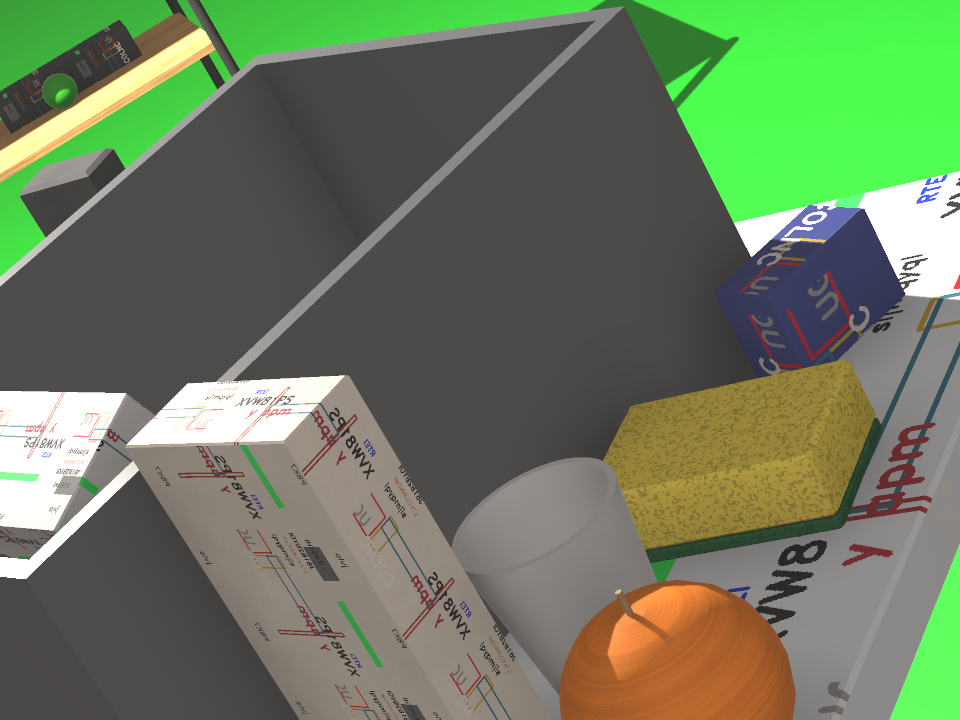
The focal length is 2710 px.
Question: Give the depth of the box at x=810, y=291 relative to the camera. In cm, please. Reply in plain English.
Answer: The distance from the camera to the box at x=810, y=291 is 117.1cm.

Question: As seen in the photo, which lies farther from the camera: the cup at x=565, y=573 or the spot at x=404, y=191? Reply in plain English.
Answer: Comparing how far the cup at x=565, y=573 and the spot at x=404, y=191 are from the camera, the farther is the spot at x=404, y=191.

Question: Estimate depth: the spot at x=262, y=665. In cm, please. Reply in plain English.
Answer: The camera sees the spot at x=262, y=665 at a depth of 103.8cm.

Question: How much distance separates the camera from the spot at x=20, y=338, in cm? Reply in plain English.
Answer: Relative to the camera, the spot at x=20, y=338 sits at a depth of 125.7cm.

Question: How far is the sponge at x=745, y=461 from me, looking through this camera, in cm? Reply in plain English.
Answer: Judging by eye, the sponge at x=745, y=461 is 107.3cm from the camera.

Question: Let me know the depth of the spot at x=165, y=288. In cm, please. Reply in plain English.
Answer: Relative to the camera, the spot at x=165, y=288 sits at a depth of 131.2cm.

